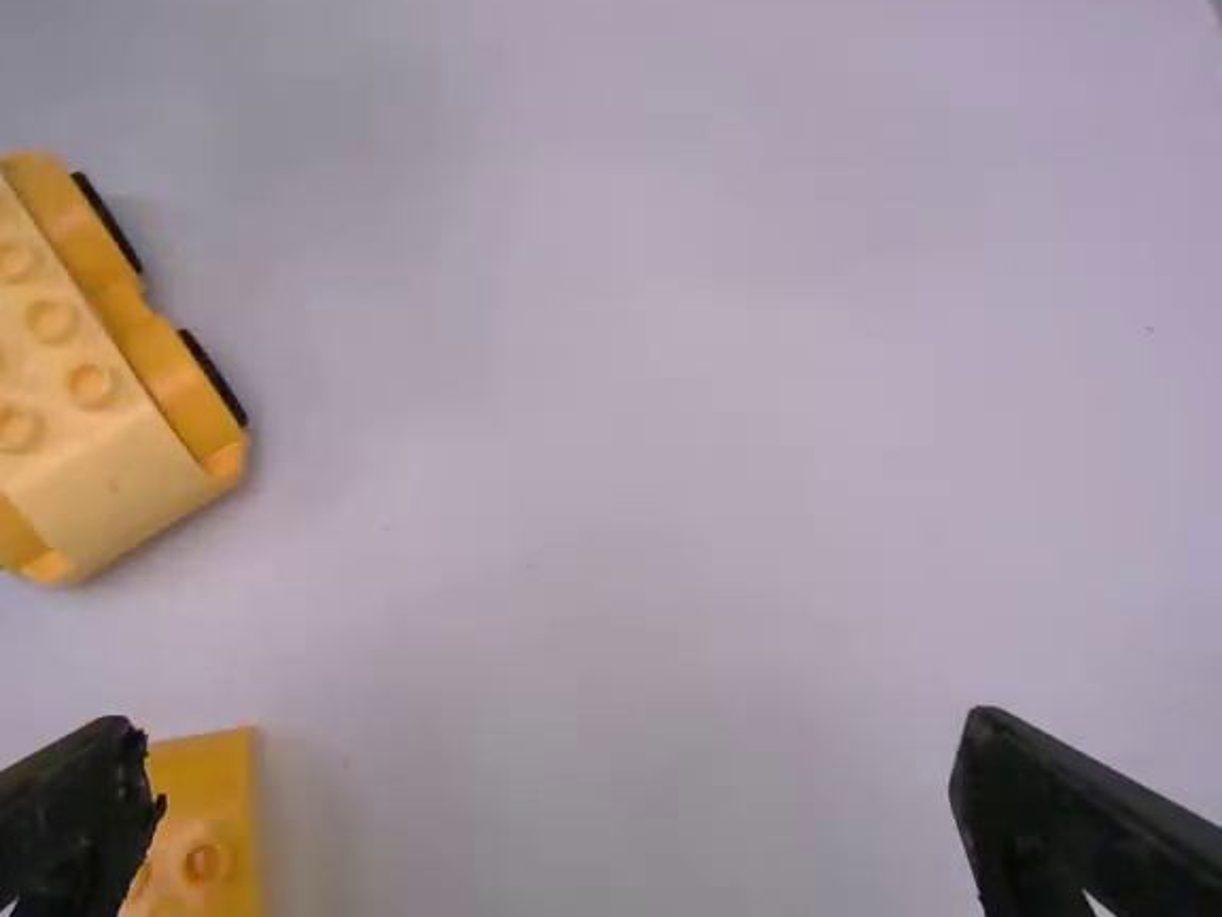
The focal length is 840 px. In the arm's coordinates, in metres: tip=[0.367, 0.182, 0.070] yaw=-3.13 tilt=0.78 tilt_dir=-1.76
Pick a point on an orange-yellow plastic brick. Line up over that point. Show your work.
Orange-yellow plastic brick: pixel (196, 896)
Going straight down, the gripper lands at: (465, 739)
Offset right in the image ~ -0.053 m
Offset up in the image ~ -0.028 m
Image right, in the arm's axes = (cos(yaw), sin(yaw)) = (cos(-3.13), sin(-3.13)) = (-1.000, -0.012)
Image up, in the arm's axes = (-sin(yaw), cos(yaw)) = (0.012, -1.000)
Move = offset right * image right + offset up * image up = -0.053 * (-1.000, -0.012) + (-0.028) * (0.012, -1.000) = (0.053, 0.029) m
Goal = tip + move = (0.367, 0.182) + (0.053, 0.029) = (0.420, 0.211) m
Distance to move = sqrt(0.053**2 + 0.029**2) = 0.060 m
Lined up before the move (within 0.02 m)? 0.060 >= 0.02, so no
